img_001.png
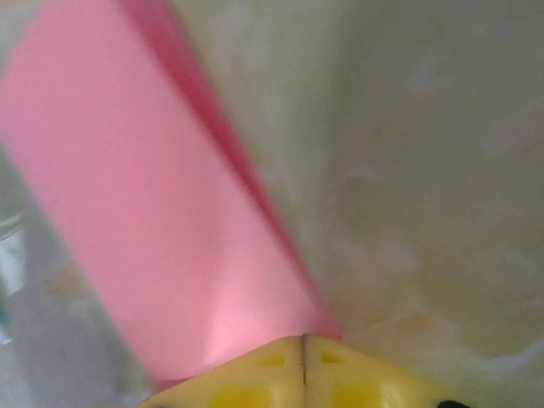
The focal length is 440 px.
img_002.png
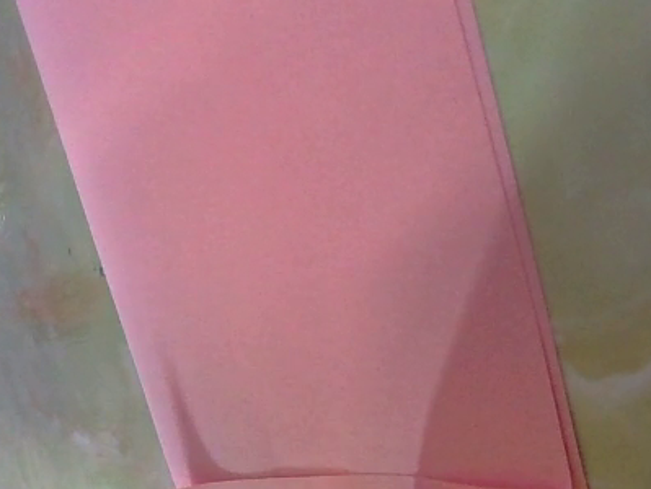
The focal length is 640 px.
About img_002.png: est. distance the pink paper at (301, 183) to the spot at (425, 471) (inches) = 1.7
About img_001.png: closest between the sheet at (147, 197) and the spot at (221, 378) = spot at (221, 378)
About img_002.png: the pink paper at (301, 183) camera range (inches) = 3.6
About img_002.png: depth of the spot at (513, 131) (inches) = 2.6
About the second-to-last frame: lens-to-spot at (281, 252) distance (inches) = 3.6
